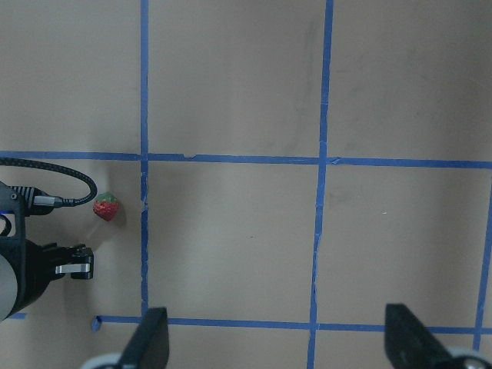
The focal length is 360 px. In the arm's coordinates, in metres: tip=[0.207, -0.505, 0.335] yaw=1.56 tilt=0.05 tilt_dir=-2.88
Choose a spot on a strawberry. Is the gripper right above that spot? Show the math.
Strawberry: at (106, 204)
Spot straight below the gripper: (262, 215)
Offset right in the image ≈ -0.204 m
Offset up in the image ≈ 0.023 m
Image right, in the arm's axes = (cos(yaw), sin(yaw)) = (cos(1.56), sin(1.56)) = (0.011, 1.000)
Image up, in the arm's axes = (-sin(yaw), cos(yaw)) = (-1.000, 0.011)
Move = offset right × image right + offset up × image up = -0.204 × (0.011, 1.000) + 0.023 × (-1.000, 0.011) = (-0.025, -0.204) m
Goal = tip + move = (0.207, -0.505) + (-0.025, -0.204) = (0.182, -0.709) m
Length of the move = √((-0.025)² + (-0.204)²) = 0.206 m
Lined up (within 0.02 m)? 0.206 ≥ 0.02, so no
